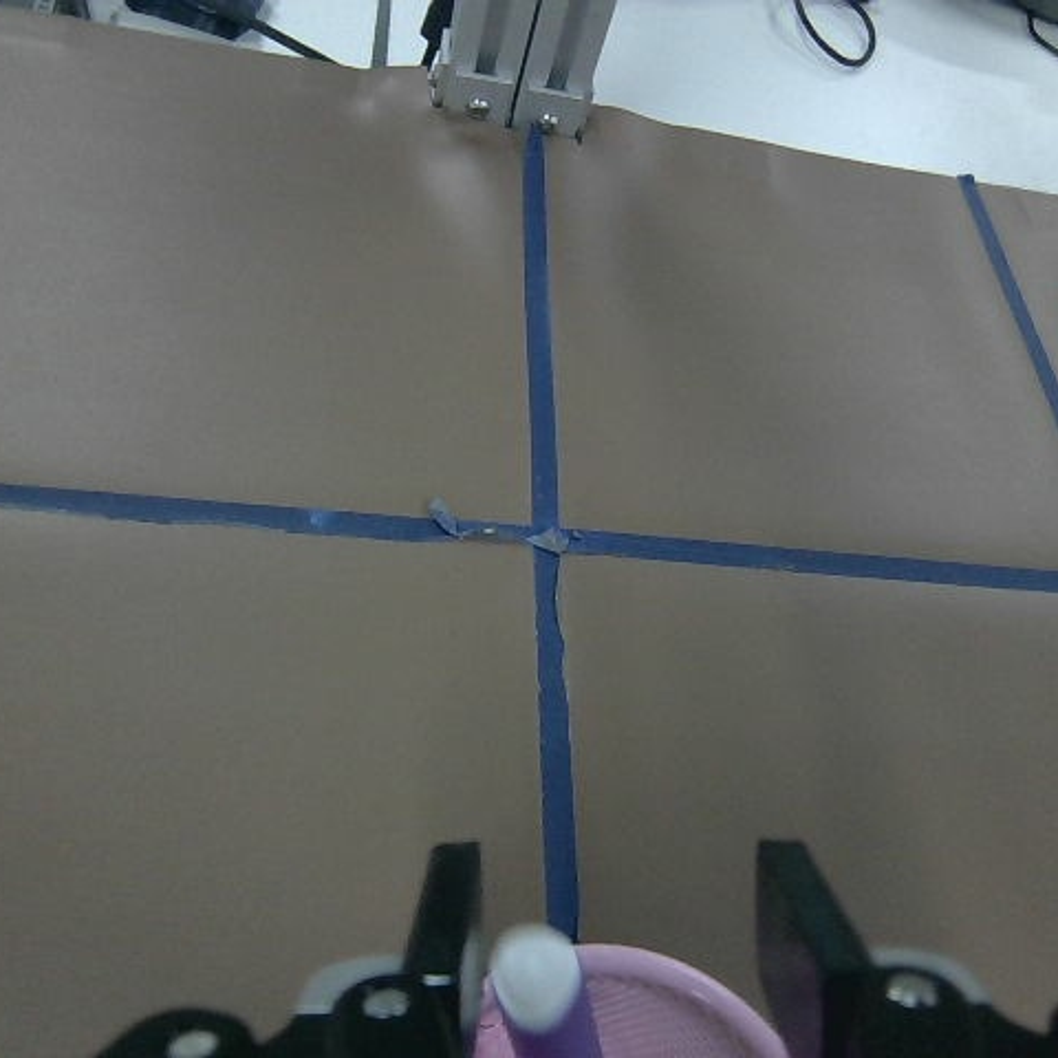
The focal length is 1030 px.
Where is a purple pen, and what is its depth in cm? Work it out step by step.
Location: (536, 975)
Endpoints: (502, 1006), (583, 985)
Size in pixels = √((583 - 502)² + (1006 - 985)²) = 84 px
Real size ≈ 1.8 cm
Distance from the camera = focal length · real size / size in pixels = 1030 · 1.8 / 84 = 22.1 cm
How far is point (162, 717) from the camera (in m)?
0.289
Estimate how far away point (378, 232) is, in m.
0.389
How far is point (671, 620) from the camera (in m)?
0.341
